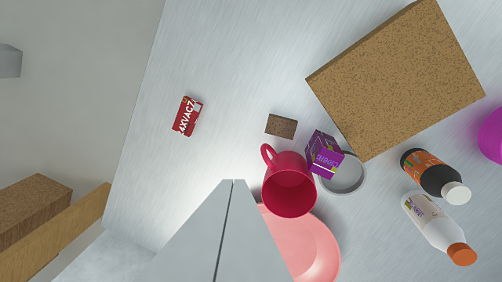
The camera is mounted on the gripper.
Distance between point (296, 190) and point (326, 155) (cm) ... 13.3 cm
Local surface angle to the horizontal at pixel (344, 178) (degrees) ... 0°
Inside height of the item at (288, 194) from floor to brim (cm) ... 9.4 cm
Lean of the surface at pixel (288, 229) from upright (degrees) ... 90°
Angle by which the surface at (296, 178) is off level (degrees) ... 0°
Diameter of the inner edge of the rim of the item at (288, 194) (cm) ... 8.7 cm
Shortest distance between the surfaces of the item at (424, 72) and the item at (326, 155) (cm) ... 1.5 cm
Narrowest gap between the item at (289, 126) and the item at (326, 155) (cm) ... 3.1 cm
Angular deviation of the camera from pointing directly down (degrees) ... 20°
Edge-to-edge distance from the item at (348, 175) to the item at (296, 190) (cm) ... 1.5 cm
